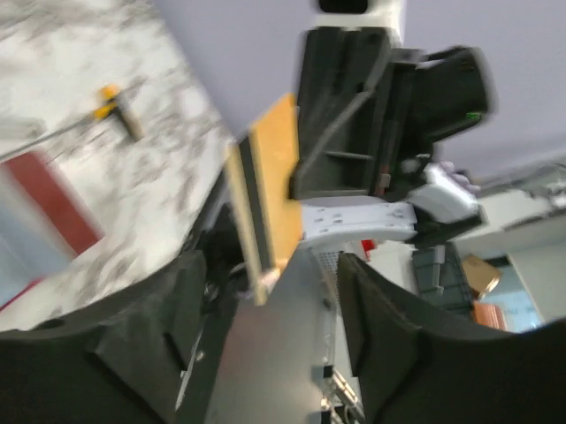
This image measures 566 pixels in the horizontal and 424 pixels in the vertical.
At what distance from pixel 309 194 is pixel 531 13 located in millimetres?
656

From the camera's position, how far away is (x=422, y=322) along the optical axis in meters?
0.074

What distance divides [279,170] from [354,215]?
40.9cm

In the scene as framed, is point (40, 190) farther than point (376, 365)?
Yes

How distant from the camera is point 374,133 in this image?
0.717 ft

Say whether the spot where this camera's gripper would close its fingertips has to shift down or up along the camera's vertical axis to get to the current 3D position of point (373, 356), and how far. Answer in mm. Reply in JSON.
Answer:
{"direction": "down", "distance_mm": 19}

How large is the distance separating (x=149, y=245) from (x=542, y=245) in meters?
2.651

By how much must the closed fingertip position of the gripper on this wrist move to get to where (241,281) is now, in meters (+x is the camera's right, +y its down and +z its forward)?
(-0.070, 0.094, 0.454)

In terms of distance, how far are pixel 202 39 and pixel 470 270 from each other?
2282mm

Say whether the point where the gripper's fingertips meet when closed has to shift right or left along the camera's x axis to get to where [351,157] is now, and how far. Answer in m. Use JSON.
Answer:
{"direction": "right", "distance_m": 0.047}

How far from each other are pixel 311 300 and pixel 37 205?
2.376 ft

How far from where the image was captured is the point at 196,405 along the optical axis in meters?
0.452

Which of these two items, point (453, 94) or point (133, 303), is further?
point (453, 94)

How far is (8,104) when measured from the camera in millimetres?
335

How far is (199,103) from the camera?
0.677m

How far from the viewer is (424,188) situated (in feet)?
1.401

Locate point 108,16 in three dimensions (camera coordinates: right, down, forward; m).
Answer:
(-0.260, -0.293, 0.501)

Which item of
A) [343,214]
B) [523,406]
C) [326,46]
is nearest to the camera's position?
[523,406]

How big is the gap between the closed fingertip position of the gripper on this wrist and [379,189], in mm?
112

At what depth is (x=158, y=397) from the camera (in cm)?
9.7

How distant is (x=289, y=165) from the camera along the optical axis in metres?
0.163

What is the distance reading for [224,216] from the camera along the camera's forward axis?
2.089 ft

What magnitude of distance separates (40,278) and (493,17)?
29.74 inches

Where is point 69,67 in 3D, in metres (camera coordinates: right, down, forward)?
(-0.261, -0.179, 0.413)

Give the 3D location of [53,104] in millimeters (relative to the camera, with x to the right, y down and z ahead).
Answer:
(-258, -124, 381)

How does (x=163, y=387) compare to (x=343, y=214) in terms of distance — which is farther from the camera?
(x=343, y=214)

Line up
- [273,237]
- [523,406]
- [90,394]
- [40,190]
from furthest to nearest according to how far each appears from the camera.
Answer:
[40,190] → [273,237] → [90,394] → [523,406]
